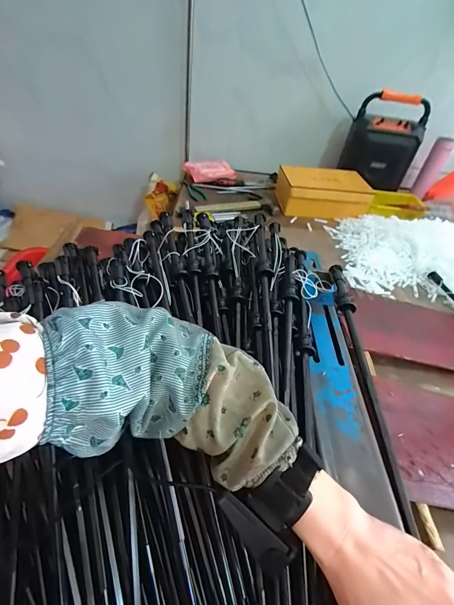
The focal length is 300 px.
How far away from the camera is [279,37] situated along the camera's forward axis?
1.129 m

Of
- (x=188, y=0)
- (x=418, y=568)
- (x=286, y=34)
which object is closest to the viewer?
(x=418, y=568)

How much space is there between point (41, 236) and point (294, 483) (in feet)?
4.602

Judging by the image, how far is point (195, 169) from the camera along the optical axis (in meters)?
1.065

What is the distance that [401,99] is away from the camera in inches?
37.67

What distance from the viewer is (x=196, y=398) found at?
23.5 centimetres

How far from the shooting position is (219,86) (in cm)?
102.8

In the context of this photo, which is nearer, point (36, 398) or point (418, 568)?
point (36, 398)

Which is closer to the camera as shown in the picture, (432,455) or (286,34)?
(432,455)

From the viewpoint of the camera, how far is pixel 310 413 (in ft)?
1.281

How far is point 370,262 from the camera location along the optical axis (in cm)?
80.8

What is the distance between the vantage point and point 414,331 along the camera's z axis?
24.22 inches

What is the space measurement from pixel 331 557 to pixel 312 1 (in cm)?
144.7

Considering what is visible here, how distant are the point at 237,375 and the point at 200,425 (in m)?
0.052

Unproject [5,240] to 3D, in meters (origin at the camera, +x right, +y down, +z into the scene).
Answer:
(-0.932, -0.262, 1.253)

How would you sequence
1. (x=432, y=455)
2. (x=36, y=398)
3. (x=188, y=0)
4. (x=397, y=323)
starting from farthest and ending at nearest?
(x=188, y=0)
(x=397, y=323)
(x=432, y=455)
(x=36, y=398)

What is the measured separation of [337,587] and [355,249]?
787mm

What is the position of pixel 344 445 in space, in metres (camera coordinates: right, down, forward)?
(0.146, 0.178, 0.371)

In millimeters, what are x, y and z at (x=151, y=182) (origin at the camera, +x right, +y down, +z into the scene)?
(-294, -463, 1155)

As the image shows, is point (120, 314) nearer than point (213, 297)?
Yes

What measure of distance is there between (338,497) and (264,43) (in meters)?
1.411

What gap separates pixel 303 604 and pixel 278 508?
0.454ft

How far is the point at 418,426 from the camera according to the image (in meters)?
0.425
